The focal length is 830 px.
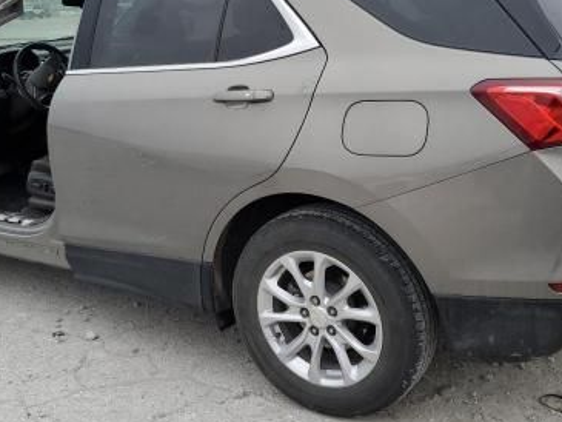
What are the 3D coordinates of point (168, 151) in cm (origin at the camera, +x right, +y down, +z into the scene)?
(-45, -24, 329)

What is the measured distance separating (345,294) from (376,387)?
35cm

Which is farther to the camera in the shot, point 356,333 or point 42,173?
point 42,173

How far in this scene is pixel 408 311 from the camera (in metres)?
2.85

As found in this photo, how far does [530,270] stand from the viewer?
8.69 feet

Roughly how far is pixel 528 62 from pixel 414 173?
1.64 ft

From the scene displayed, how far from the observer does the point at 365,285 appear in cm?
291

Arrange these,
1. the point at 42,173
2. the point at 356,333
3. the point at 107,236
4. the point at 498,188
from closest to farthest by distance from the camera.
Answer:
1. the point at 498,188
2. the point at 356,333
3. the point at 107,236
4. the point at 42,173

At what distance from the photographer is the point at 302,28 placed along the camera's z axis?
3.00 m

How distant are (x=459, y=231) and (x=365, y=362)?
2.11 feet

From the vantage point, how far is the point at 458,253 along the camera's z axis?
2715 mm

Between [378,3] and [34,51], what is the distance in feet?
8.89

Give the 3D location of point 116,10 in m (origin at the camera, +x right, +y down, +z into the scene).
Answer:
(-0.72, -0.88, 3.57)

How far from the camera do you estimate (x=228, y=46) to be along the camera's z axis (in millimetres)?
3182

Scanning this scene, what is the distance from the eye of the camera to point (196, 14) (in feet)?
10.9

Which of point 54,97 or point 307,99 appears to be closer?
point 307,99

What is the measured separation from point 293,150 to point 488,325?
889 millimetres

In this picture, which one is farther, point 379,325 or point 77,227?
point 77,227

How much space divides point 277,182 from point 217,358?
1.09 m

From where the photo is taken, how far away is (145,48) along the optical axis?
11.3ft

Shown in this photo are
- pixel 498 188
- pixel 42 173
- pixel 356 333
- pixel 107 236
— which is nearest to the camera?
pixel 498 188

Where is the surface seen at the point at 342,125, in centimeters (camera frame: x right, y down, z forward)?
(21, -29, 282)

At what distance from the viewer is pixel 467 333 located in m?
2.81
